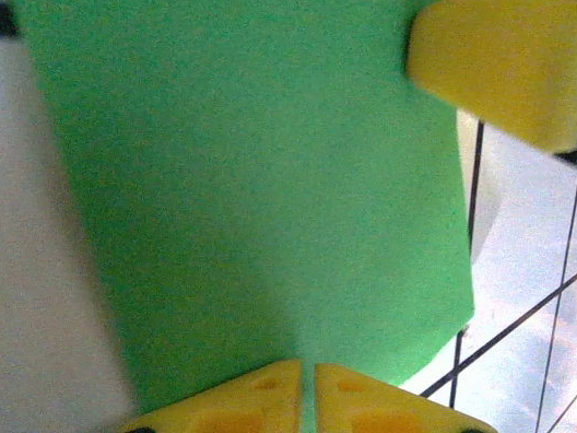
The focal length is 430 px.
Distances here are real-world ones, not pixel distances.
Tell me how far it is between pixel (138, 390) and pixel (351, 426). No need to be exact.
~35mm
is pixel (138, 390) behind pixel (474, 278) depth-wise
(yes/no)
No
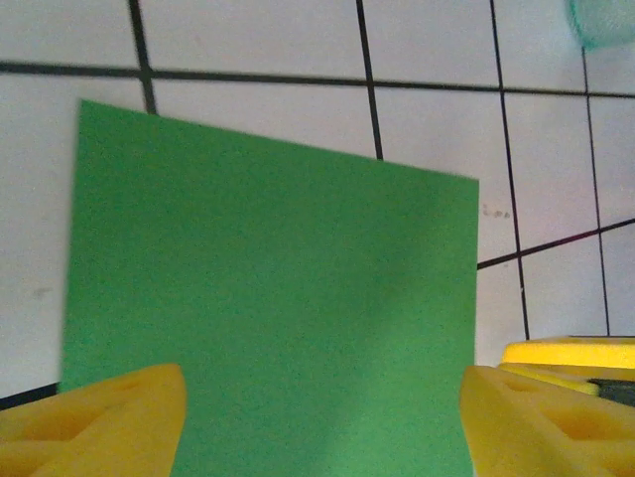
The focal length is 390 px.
Tell me how far it is between pixel (570, 262) and pixel (16, 205). No need to be exact.
~308mm
is pixel (16, 205) behind pixel (197, 78) depth-wise
(yes/no)
No
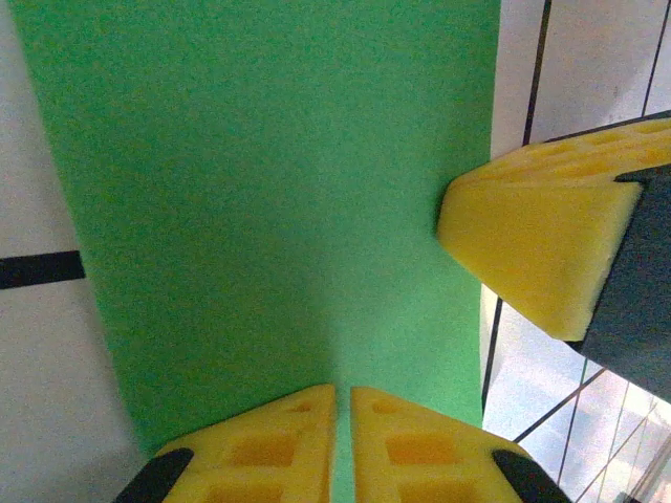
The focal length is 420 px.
Tell me how far it is between pixel (186, 288) and pixel (232, 412). No need to be exact.
~27mm
